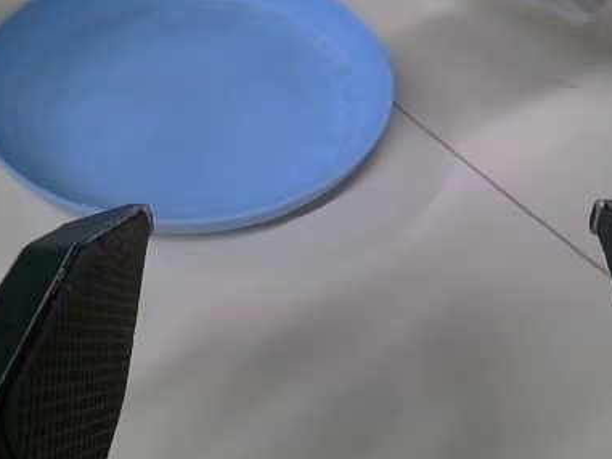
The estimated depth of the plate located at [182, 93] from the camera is 12.3 inches.
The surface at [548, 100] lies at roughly 13.7 inches from the camera.
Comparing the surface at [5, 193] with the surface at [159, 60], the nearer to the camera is the surface at [5, 193].
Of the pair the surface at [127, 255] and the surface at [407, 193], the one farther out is the surface at [407, 193].
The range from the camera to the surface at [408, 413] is 8.6 inches.
